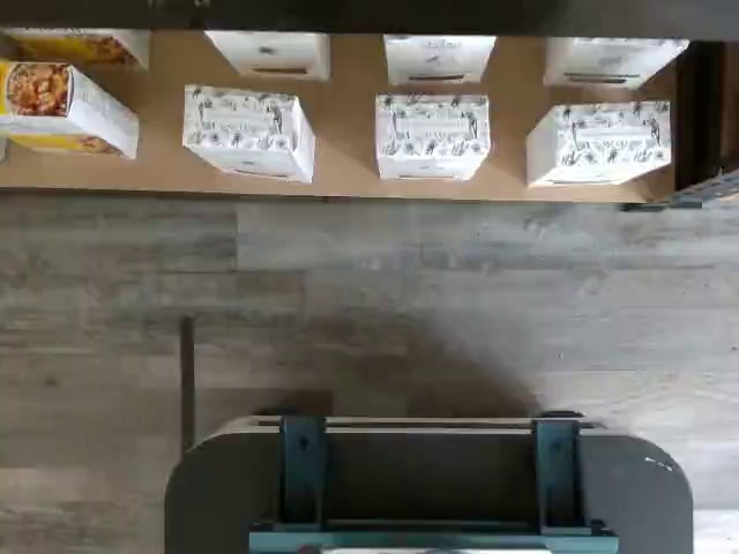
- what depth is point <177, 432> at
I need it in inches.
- Looks like 40.5 in.
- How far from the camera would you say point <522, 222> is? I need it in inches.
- It's about 38.9 in away.
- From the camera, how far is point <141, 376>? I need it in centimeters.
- Approximately 102.7 cm.
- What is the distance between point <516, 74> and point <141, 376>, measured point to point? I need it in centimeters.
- About 66.9 cm, straight-line.
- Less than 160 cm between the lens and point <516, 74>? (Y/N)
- Y
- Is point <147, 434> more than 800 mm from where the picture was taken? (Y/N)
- Y
